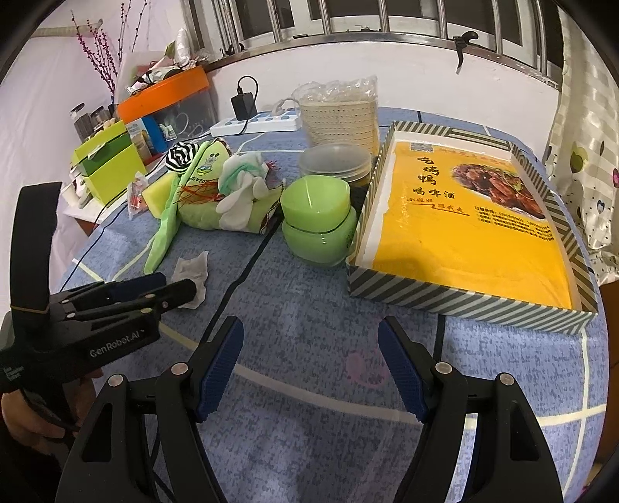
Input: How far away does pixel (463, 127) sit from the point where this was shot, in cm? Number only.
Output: 36.7
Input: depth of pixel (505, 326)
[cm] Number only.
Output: 12.8
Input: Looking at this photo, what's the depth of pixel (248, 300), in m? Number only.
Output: 0.182
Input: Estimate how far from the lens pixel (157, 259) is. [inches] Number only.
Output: 9.0
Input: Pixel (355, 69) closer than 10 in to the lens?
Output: no
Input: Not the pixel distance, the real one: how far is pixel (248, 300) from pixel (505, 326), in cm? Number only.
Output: 20.4
